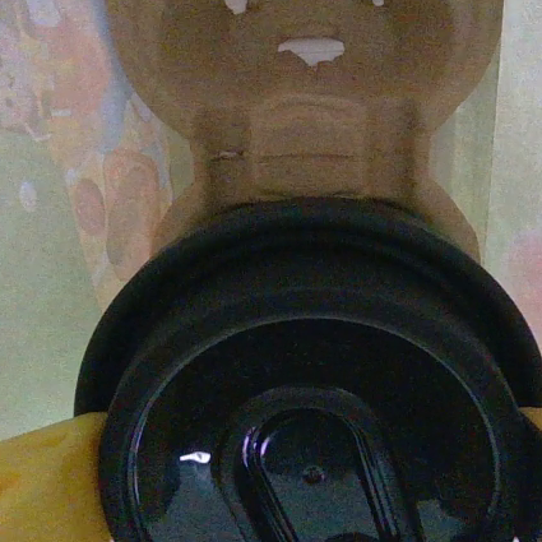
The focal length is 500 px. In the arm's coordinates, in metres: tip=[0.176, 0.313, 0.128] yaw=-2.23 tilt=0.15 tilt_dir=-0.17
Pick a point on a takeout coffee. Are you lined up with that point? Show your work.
Takeout coffee: at (313, 376)
Where the gripper would land: (314, 439)
Error right in the picture ≈ 0.000 m
Error up in the picture ≈ 0.018 m
Picture right, in the arm's axes = (cos(yaw), sin(yaw)) = (cos(-2.23), sin(-2.23)) = (-0.612, -0.790)
Picture up, in the arm's axes = (-sin(yaw), cos(yaw)) = (0.790, -0.612)
Move = error right × picture right + error up × picture up = 0.000 × (-0.612, -0.790) + 0.018 × (0.790, -0.612) = (0.014, -0.011) m
Goal = tip + move = (0.176, 0.313) + (0.014, -0.011) = (0.190, 0.302) m
Length of the move = √(0.014² + (-0.011)²) = 0.018 m
Lined up (within 0.02 m)? 0.018 < 0.02, so yes
